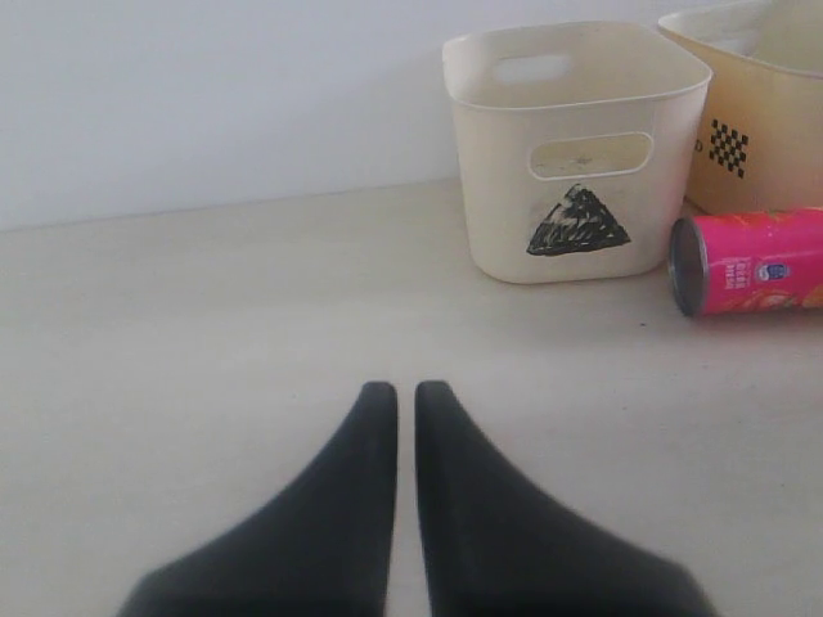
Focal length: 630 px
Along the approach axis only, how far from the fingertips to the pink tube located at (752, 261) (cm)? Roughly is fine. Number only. 25
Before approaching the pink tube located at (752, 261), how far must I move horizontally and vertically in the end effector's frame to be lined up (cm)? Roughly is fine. 20 to the right / 5 down
